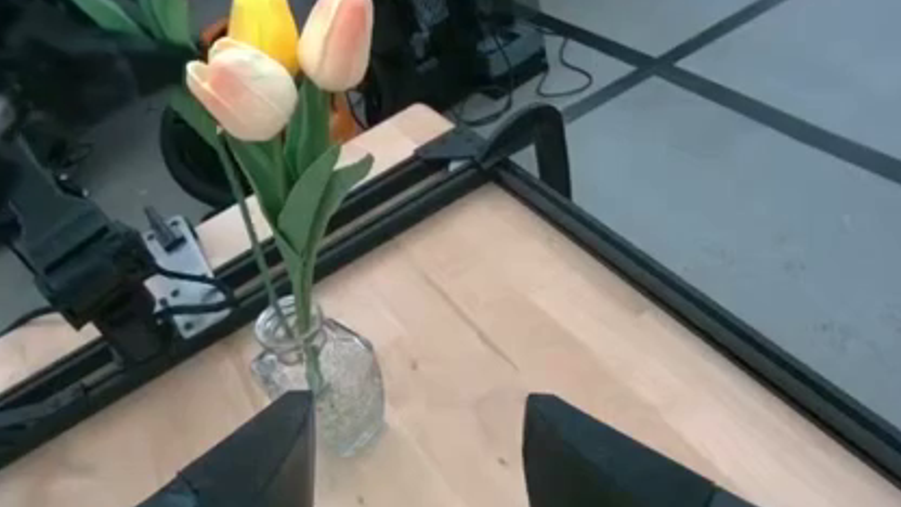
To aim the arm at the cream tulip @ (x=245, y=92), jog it 5.7 cm left and 3.3 cm up.
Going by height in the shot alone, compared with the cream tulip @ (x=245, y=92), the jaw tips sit lower.
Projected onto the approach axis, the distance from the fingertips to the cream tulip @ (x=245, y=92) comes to 20.0 cm.
